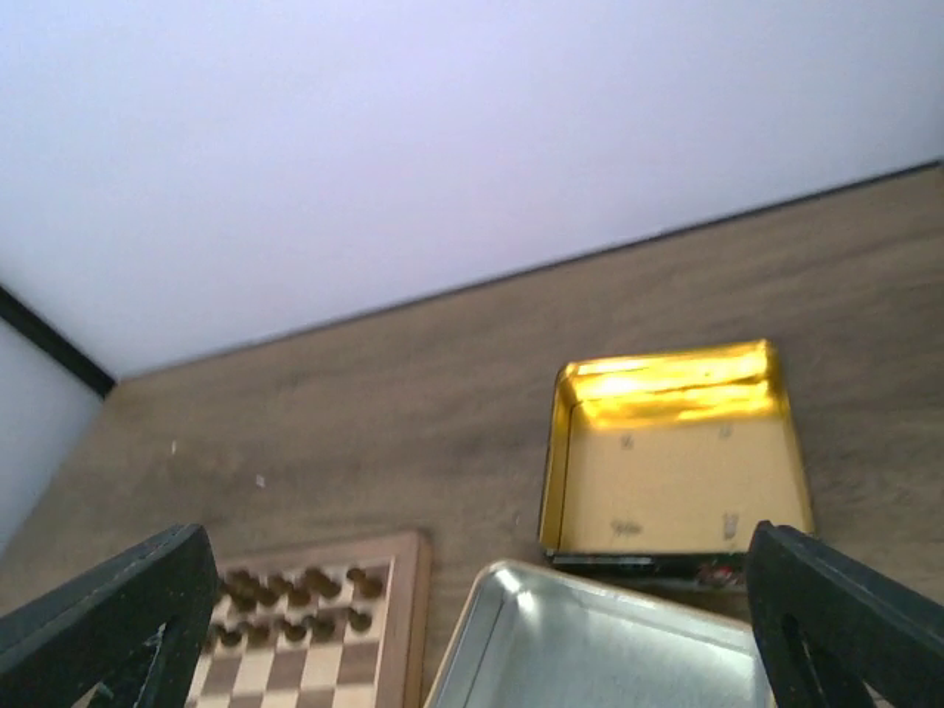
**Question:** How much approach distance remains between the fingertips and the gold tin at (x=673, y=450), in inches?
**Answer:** Approx. 12.3 in.

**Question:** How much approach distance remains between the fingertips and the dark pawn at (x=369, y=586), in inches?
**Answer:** Approx. 9.8 in.

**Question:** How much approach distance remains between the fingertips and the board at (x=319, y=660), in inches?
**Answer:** Approx. 8.5 in.

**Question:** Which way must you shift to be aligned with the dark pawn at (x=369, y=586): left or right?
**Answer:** Going by the photo, left.

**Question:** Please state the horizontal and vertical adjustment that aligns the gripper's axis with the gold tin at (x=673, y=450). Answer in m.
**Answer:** Shift 0.157 m right and 0.192 m down.

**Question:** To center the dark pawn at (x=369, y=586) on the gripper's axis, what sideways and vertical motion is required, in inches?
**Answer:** Move 3.2 in left and 10.8 in down.

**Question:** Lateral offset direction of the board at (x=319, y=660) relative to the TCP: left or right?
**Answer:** Confirmed: left.

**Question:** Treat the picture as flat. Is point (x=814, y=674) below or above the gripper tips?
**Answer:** Point (x=814, y=674) appears below the gripper tips in the picture.

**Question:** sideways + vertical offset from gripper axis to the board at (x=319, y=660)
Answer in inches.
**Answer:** Move the gripper 4.6 in left and 12.4 in down.

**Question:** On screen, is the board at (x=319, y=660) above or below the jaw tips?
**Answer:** In the frame, the board at (x=319, y=660) is below the jaw tips.

